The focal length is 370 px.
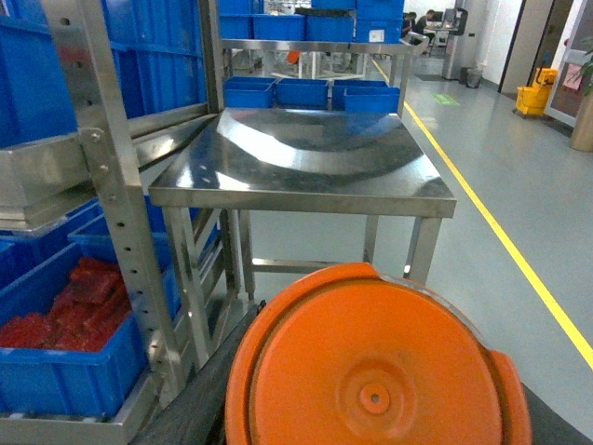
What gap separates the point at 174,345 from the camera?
834mm

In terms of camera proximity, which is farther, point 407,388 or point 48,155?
point 48,155

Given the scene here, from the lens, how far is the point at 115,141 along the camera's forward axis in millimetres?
559

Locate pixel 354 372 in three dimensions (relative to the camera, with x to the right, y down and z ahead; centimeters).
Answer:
(1.0, 2.6, 6.5)

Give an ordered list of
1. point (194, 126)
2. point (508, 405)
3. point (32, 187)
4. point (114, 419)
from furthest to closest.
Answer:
point (194, 126) > point (114, 419) > point (32, 187) > point (508, 405)

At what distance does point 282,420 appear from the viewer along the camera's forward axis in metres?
0.063

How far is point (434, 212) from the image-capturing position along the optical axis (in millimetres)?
670

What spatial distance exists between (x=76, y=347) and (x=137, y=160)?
0.481 meters

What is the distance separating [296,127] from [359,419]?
1.022 meters

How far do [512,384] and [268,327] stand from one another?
4.5cm

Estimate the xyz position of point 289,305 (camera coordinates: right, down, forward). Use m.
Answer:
(-0.001, 0.015, 0.068)

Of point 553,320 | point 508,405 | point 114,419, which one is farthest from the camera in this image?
point 553,320

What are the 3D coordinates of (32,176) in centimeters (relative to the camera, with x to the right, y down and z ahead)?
(-32.6, -5.7, 46.8)

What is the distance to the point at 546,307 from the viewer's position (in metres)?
1.573

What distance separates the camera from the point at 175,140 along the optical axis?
846mm

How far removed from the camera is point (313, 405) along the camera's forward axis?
6.4 cm

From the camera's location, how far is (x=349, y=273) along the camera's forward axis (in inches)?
2.71

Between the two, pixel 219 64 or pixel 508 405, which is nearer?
pixel 508 405

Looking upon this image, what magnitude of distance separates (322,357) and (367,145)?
888mm

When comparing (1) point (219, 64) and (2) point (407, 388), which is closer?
(2) point (407, 388)

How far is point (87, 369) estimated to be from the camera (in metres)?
0.692

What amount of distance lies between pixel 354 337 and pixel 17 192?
51.9cm
